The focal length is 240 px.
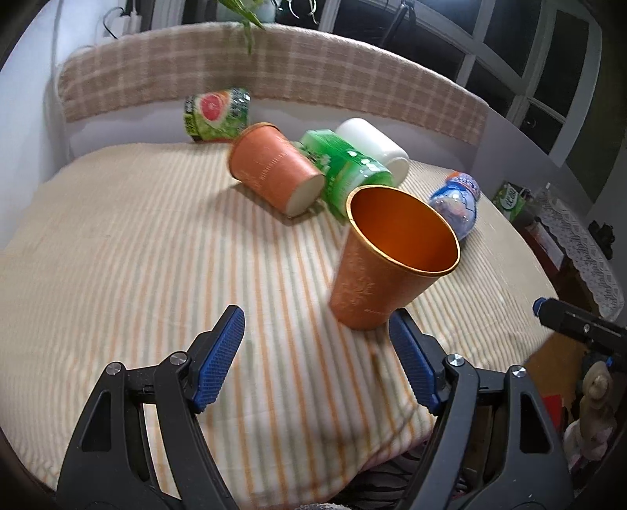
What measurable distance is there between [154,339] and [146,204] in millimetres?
148

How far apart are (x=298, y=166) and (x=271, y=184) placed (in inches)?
1.13

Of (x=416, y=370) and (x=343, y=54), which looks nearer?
(x=416, y=370)

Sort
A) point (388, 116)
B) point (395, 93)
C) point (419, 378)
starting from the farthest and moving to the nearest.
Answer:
point (388, 116) → point (395, 93) → point (419, 378)

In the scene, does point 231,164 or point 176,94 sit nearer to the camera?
point 231,164

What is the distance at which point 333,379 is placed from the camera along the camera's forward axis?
0.458 feet

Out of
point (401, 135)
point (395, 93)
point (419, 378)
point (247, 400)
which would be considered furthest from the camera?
point (401, 135)

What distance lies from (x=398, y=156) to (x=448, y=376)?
0.836 feet

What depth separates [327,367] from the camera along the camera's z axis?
145mm

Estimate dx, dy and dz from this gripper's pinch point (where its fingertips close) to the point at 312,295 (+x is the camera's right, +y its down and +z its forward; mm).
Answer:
(-1, 2, 51)

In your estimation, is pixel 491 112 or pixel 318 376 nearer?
pixel 318 376

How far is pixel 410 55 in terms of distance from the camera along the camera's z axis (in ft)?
3.007

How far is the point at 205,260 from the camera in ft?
0.592

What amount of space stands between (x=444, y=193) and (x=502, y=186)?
67.7 centimetres

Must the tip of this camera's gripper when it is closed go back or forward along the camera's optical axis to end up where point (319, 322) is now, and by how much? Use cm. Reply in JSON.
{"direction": "forward", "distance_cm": 3.6}

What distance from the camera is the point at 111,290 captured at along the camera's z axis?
0.449 feet

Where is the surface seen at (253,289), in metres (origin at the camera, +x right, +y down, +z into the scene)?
(-0.045, 0.031, 0.174)

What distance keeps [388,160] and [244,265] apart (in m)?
0.197

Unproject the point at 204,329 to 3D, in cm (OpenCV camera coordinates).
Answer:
(-7.3, 5.5, 14.3)

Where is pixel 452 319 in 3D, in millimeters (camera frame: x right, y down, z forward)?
(129, 67, 191)

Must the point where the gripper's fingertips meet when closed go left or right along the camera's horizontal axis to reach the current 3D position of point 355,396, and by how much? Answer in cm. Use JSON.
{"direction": "right", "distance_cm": 2.7}

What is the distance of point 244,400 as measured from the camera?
0.118 m

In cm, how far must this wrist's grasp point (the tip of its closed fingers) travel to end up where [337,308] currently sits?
3.8

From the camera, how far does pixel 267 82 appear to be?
319 mm

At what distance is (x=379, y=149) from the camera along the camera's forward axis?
26.1 centimetres

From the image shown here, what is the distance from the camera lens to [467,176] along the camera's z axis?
29.2 centimetres

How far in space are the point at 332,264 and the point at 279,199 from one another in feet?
0.240
